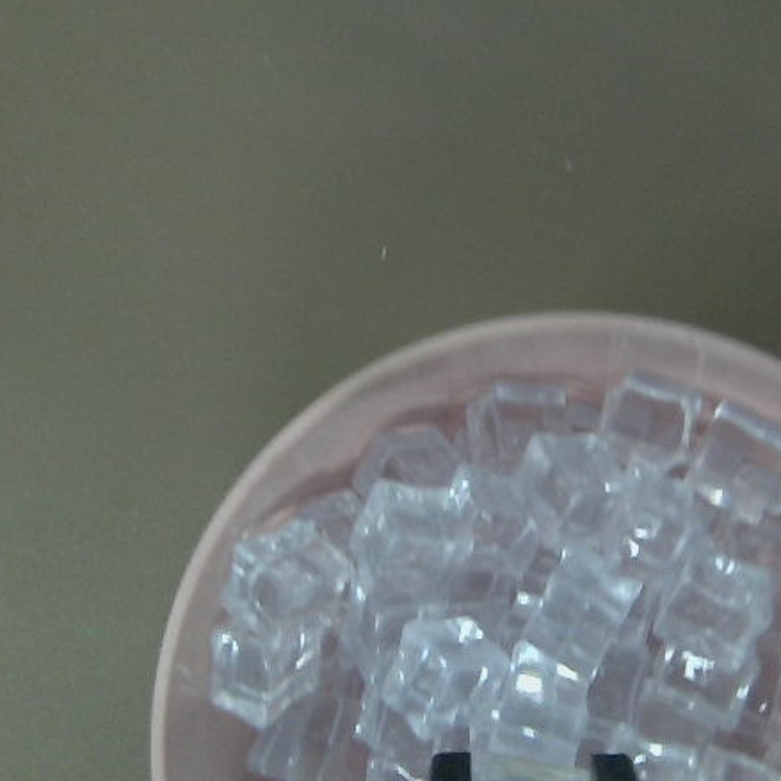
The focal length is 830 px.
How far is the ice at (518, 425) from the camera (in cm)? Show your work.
True span: about 2.8 cm
Edge pixels: (466, 425), (566, 425)
Span in pixels = 566 - 466 = 100 px
Distance = focal length * true span / span in pixels = 830 * 2.8 / 100 = 23.2 cm
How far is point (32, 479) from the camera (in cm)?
30.6
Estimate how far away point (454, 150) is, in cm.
28.5
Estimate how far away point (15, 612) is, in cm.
30.7
